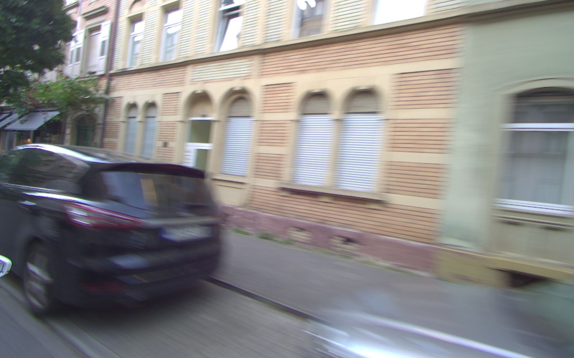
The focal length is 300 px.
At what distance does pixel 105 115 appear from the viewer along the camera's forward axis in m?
11.5

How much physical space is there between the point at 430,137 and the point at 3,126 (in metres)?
19.9

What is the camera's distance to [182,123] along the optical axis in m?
9.18

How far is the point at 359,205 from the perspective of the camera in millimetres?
6137

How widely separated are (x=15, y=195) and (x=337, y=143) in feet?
17.5

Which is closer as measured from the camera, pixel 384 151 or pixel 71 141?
pixel 384 151

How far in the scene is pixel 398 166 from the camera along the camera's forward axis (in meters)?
5.79

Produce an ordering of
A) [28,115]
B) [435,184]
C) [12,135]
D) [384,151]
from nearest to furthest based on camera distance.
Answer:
[435,184] → [384,151] → [28,115] → [12,135]

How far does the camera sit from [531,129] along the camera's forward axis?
4914 millimetres

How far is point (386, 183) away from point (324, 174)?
146cm

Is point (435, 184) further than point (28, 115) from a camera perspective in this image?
No

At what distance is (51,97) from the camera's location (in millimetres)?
10710

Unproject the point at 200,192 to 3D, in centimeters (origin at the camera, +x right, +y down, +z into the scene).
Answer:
(-104, 7, 350)

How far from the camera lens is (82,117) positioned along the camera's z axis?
12625 millimetres

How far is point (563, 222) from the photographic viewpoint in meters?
4.51

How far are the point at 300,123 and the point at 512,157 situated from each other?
14.1ft

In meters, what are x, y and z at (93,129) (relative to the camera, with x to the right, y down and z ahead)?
(-7.53, -2.14, 11.42)

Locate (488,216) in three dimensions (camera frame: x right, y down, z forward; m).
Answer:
(3.38, 0.48, 4.99)

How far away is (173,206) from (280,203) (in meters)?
4.16

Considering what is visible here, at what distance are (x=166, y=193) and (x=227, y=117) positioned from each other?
576cm

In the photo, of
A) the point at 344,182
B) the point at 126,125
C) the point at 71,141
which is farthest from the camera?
the point at 71,141

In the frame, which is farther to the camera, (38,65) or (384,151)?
(38,65)

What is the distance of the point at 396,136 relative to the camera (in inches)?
230
